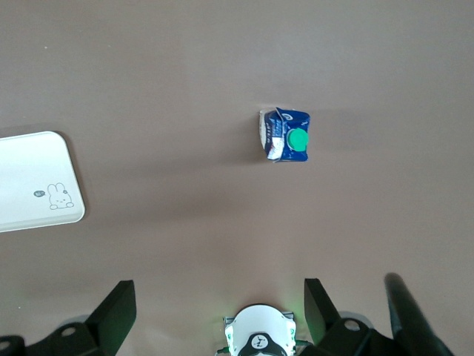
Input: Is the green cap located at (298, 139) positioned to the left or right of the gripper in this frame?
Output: right
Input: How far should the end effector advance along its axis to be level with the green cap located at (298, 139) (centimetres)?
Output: 28.7
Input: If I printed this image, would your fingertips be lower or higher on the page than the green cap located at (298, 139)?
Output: lower
